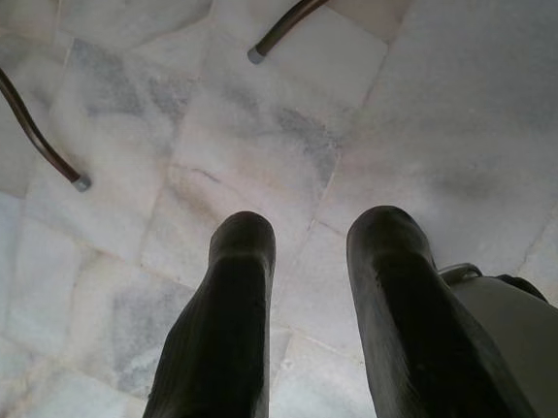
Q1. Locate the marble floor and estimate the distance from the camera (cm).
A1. (454, 108), 52.3 cm

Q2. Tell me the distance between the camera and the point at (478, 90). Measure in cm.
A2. About 51.5 cm.

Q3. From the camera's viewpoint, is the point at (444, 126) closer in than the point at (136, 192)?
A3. Yes.

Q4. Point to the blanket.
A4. This photo doesn't show any blanket.

